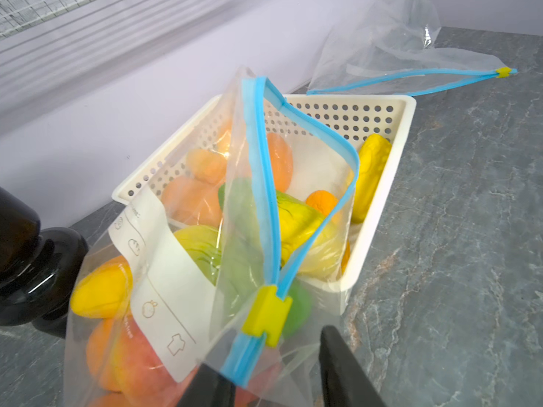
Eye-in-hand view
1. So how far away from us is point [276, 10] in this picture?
508 mm
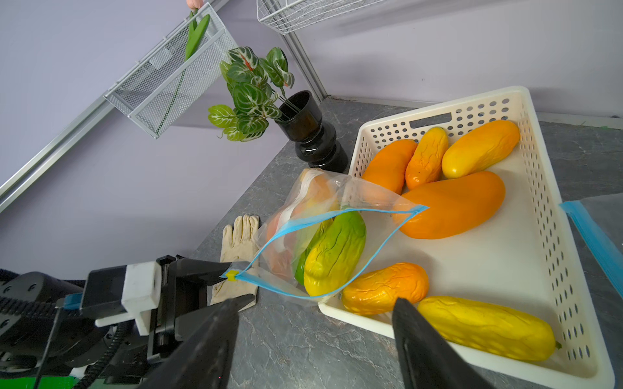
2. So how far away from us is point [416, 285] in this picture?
278 mm
